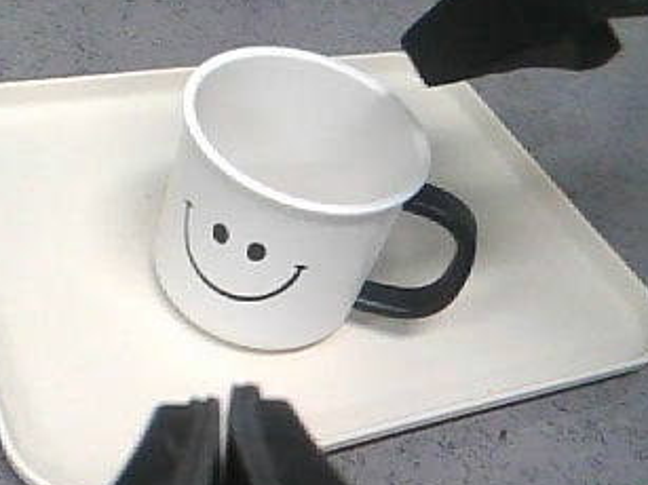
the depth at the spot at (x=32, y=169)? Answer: The distance between the lens and the spot at (x=32, y=169) is 443 mm.
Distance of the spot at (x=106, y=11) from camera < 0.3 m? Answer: no
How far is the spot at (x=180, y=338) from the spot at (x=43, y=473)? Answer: In the real scene, the spot at (x=180, y=338) and the spot at (x=43, y=473) are separated by 80 mm, point to point.
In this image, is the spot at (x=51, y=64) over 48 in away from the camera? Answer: no
